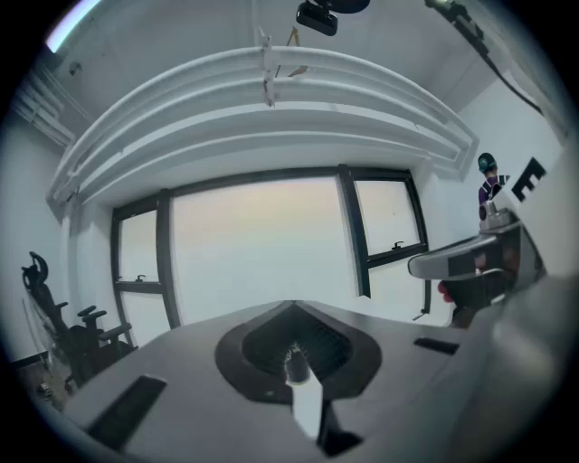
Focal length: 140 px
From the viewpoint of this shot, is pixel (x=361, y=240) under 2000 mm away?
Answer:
yep
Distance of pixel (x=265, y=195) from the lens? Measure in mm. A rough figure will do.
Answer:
1137
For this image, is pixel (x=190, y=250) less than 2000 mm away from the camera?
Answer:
yep
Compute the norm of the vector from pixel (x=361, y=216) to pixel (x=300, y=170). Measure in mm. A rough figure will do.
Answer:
669
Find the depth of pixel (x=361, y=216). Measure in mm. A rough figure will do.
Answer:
1109
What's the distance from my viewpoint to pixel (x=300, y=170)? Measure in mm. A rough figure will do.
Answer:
1144
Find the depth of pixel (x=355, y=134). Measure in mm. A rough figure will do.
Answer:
916
